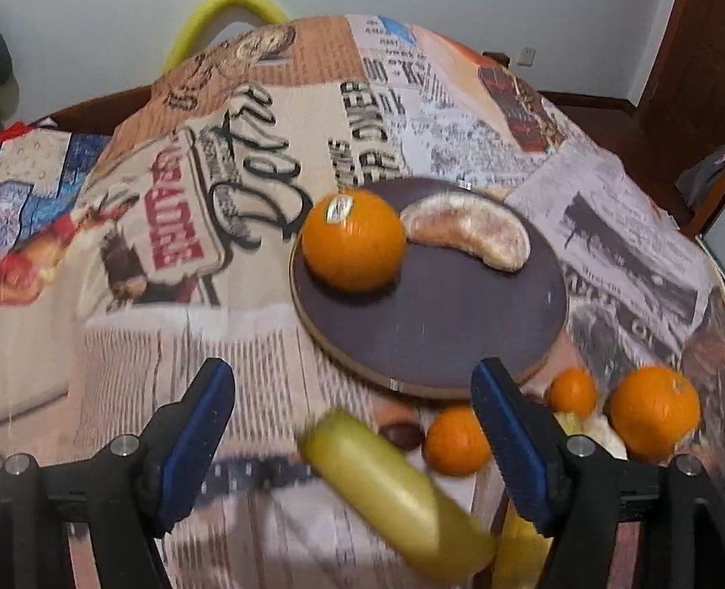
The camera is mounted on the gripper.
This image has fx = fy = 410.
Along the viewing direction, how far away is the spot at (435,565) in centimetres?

about 15.2 cm

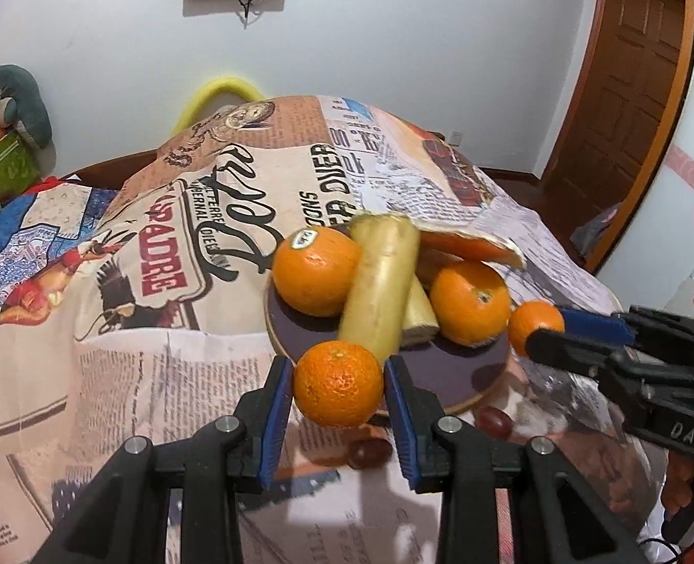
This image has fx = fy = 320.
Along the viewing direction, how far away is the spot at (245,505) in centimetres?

about 12.6 cm

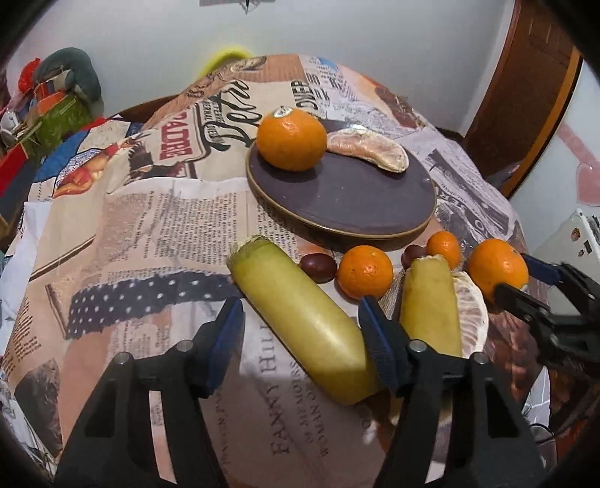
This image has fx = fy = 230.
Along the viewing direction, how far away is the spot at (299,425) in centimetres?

about 9.3 cm

